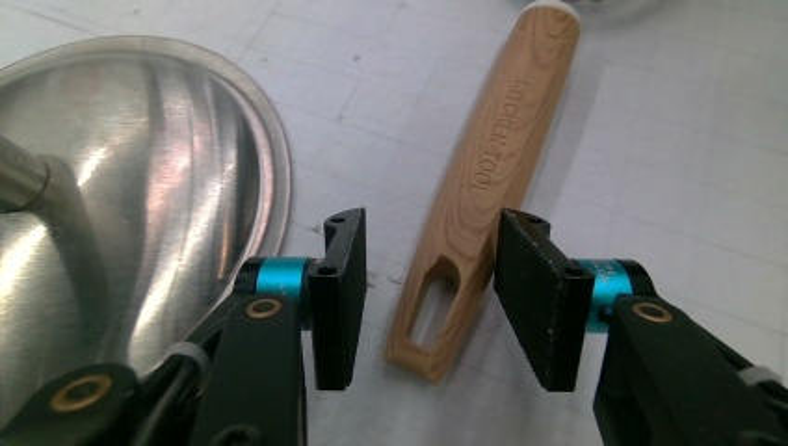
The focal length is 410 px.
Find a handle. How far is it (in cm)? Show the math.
Position in the image: (487, 175)
Edge pixels: (446, 171), (521, 202)
Size in the image = sqrt((521 - 446)**2 + (202 - 171)**2) = 81 px
Actual size ~ 2.4 cm
Depth = focal length * actual size / size in the image = 410 * 2.4 / 81 = 12.1 cm
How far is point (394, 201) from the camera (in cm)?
13.1
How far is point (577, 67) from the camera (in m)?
0.15
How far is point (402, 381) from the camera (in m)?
0.11
